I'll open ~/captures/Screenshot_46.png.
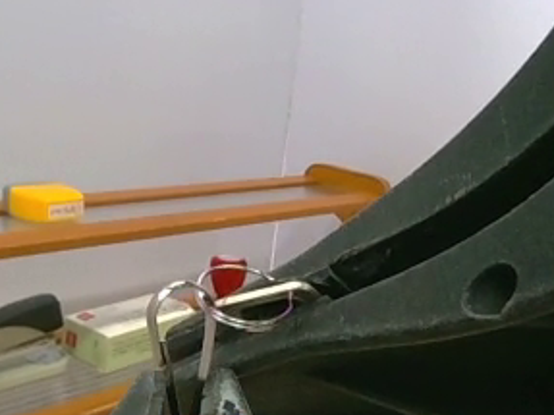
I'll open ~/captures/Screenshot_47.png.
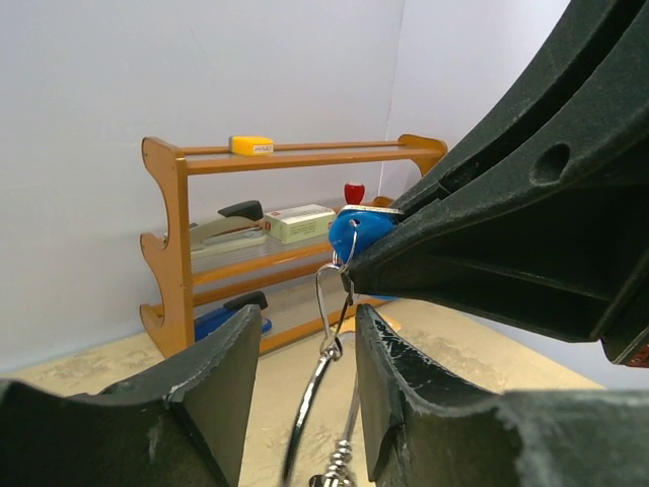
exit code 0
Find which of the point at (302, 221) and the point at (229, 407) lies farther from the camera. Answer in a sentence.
As for the point at (302, 221) and the point at (229, 407), the farther away is the point at (302, 221).
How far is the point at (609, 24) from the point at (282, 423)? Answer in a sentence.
The distance of the point at (609, 24) from the point at (282, 423) is about 48.7cm.
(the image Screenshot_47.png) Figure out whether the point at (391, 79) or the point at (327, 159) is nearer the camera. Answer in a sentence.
In the depth comparison of the point at (327, 159) and the point at (391, 79), the closer one is the point at (327, 159).
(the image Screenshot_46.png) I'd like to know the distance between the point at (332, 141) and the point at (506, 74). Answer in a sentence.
The vector from the point at (332, 141) to the point at (506, 74) has a length of 21.8cm.
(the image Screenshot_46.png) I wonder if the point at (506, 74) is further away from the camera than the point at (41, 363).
yes
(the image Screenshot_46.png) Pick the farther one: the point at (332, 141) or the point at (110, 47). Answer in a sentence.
Comparing how far the point at (332, 141) and the point at (110, 47) are from the camera, the farther is the point at (332, 141).
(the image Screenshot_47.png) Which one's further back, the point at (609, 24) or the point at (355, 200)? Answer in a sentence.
Between the point at (609, 24) and the point at (355, 200), the more distant from the lens is the point at (355, 200).
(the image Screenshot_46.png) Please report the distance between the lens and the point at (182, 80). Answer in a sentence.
The range from the camera to the point at (182, 80) is 79.9cm.
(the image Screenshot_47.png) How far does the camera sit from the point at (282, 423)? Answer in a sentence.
Relative to the camera, the point at (282, 423) sits at a depth of 47.6cm.
